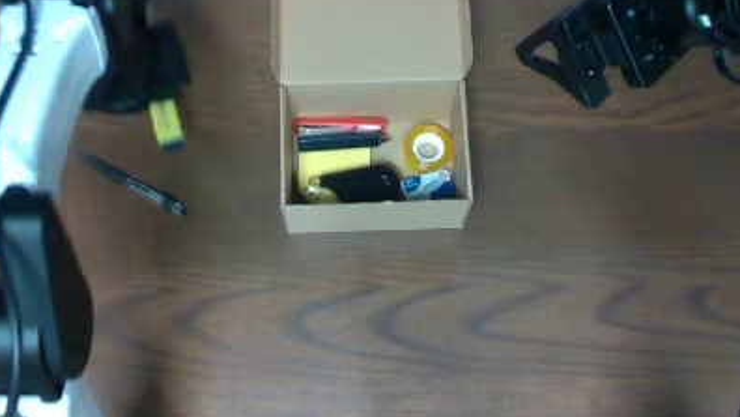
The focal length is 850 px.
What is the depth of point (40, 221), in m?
0.460
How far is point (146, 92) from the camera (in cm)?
78.4
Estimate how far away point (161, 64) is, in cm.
78.7
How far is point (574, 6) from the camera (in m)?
0.526
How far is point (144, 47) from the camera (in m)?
0.744
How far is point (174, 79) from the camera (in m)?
0.784
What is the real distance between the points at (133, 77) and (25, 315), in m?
0.315
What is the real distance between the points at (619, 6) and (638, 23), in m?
0.019
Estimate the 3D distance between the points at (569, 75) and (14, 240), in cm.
35.9
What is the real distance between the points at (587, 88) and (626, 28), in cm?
4.5
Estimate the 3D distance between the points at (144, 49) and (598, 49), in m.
0.399
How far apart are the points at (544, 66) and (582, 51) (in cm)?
5.5
